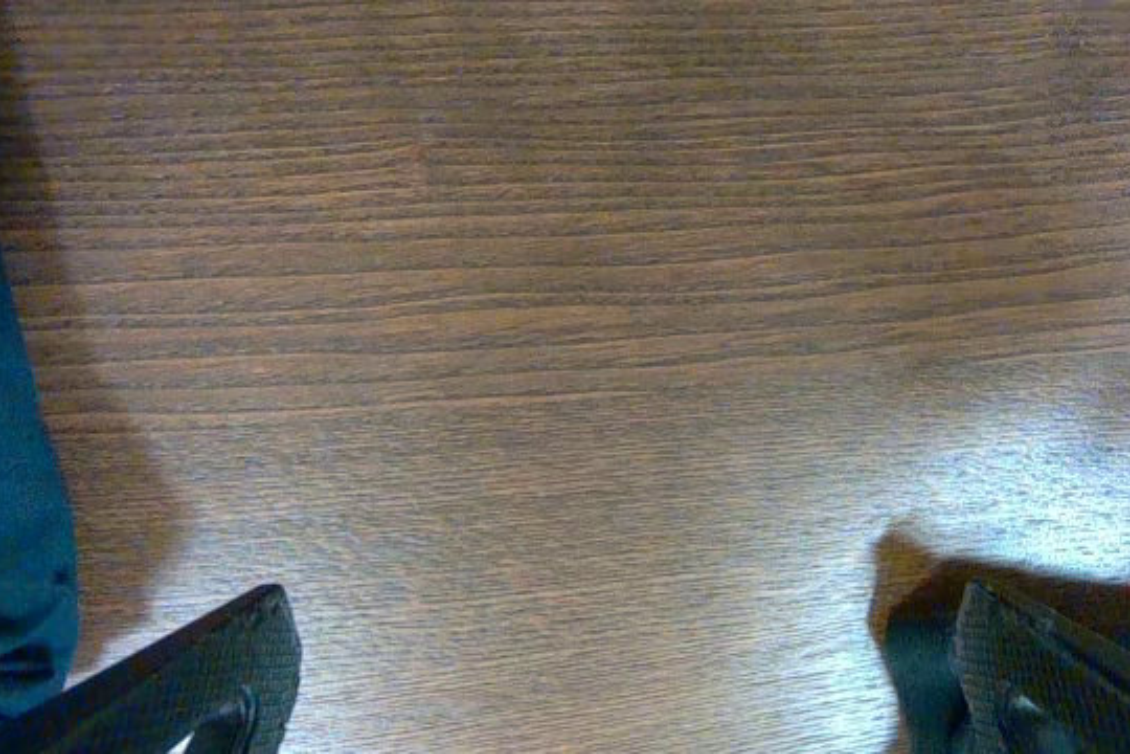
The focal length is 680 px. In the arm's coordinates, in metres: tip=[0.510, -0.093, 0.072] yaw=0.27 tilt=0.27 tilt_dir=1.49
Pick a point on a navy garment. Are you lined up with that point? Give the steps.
Navy garment: at (17, 553)
Going straight down, the gripper lands at: (599, 446)
Error right in the picture ≈ -0.130 m
Error up in the picture ≈ -0.018 m
Picture right, in the arm's axes = (cos(yaw), sin(yaw)) = (cos(0.27), sin(0.27)) = (0.964, 0.267)
Picture up, in the arm's axes = (-sin(yaw), cos(yaw)) = (-0.267, 0.964)
Move = error right * picture right + error up * picture up = -0.130 * (0.964, 0.267) + (-0.018) * (-0.267, 0.964) = (-0.121, -0.052) m
Target = tip + move = (0.510, -0.093) + (-0.121, -0.052) = (0.389, -0.145) m
Distance to move = sqrt((-0.121)^2 + (-0.052)^2) = 0.132 m
Lined up (within 0.02 m)? 0.132 >= 0.02, so no
